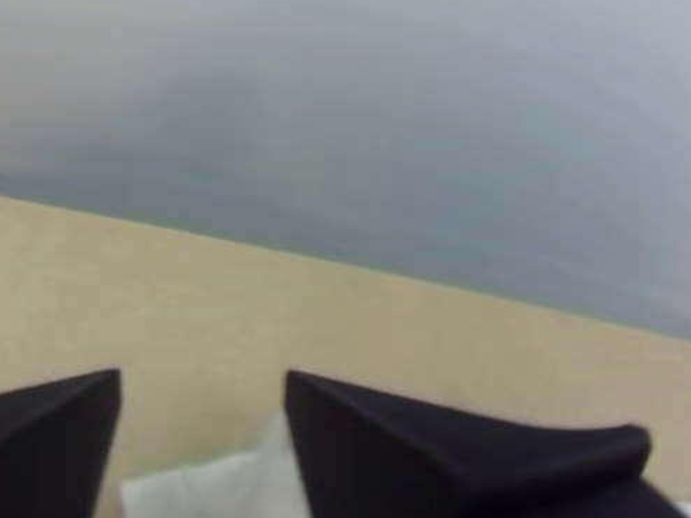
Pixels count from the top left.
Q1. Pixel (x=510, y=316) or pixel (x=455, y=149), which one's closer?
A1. pixel (x=510, y=316)

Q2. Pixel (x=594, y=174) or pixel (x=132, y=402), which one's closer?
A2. pixel (x=132, y=402)

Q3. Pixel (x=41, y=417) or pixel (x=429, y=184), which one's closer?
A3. pixel (x=41, y=417)

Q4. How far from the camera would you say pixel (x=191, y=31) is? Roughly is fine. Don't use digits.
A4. twenty-eight centimetres

